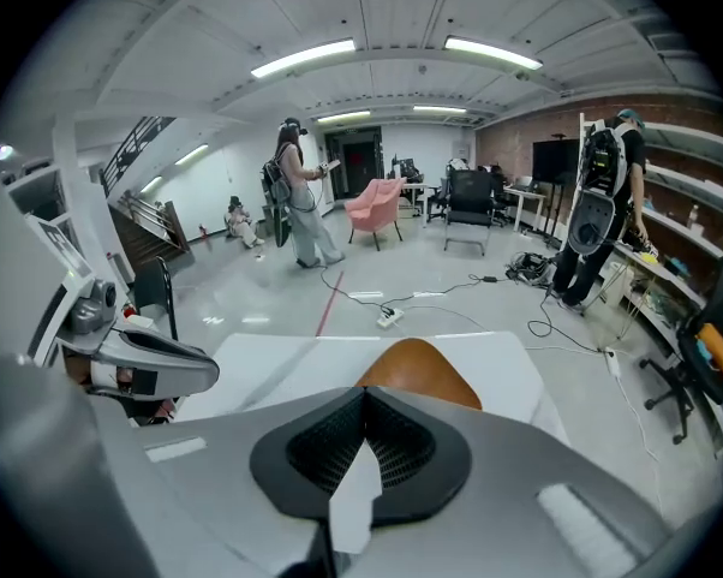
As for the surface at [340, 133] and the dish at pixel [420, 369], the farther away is the surface at [340, 133].
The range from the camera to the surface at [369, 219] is 2.10 m.
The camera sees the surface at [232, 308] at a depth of 1.56 m.
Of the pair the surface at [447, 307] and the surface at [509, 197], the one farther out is the surface at [509, 197].
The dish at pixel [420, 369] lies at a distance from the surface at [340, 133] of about 6.52 m.
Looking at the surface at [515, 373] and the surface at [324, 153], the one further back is the surface at [324, 153].
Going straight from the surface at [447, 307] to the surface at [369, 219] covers 1.40 m.
